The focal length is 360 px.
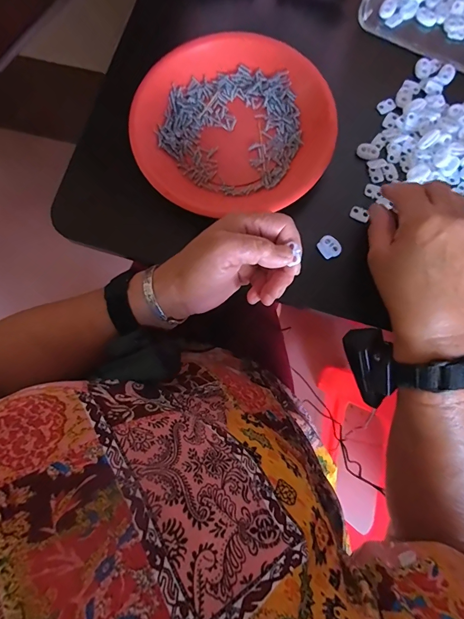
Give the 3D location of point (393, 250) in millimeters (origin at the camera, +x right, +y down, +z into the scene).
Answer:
(126, -46, 280)

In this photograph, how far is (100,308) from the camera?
1.023 feet

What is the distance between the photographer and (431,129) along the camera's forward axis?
35.9cm

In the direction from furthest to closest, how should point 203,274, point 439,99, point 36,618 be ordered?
point 439,99
point 203,274
point 36,618

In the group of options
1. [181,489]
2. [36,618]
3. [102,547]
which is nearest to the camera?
[36,618]

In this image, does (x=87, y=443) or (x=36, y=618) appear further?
(x=87, y=443)

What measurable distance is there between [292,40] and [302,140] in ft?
0.64

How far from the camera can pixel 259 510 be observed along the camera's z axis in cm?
21.2

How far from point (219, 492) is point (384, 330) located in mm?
208

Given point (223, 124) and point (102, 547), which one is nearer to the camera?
point (102, 547)

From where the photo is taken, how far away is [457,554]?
25.7cm

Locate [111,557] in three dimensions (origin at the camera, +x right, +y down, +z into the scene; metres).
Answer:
(-0.060, 0.123, 0.180)

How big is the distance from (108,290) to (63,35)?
1.56 meters

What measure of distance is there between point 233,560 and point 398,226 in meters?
0.25

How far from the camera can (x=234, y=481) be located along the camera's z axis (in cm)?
22.0

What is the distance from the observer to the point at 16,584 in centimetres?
16.0

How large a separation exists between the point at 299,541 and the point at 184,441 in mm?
89

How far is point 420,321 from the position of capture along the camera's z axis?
0.28m

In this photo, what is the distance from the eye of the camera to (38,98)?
1.30m

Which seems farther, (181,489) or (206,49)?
(206,49)

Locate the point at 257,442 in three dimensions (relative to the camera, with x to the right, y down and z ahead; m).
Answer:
(0.018, 0.094, 0.254)

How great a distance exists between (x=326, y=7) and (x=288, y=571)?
54.8 centimetres

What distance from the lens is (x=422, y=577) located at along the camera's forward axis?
24.3cm
